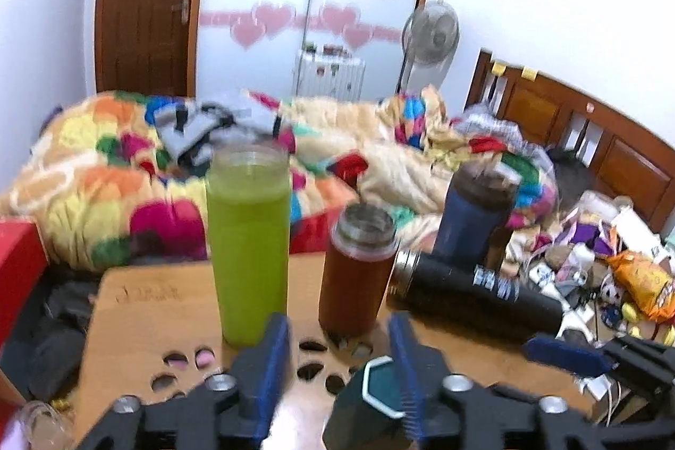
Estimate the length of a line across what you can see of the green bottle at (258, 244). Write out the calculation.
Real span: about 5.8 cm
Edges: (209, 246), (289, 244)
Span in pixels = sqrt((289 - 209)^2 + (246 - 244)^2) = 80 px
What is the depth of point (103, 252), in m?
0.439
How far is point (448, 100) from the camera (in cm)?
184.4
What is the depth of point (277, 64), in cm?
190.3
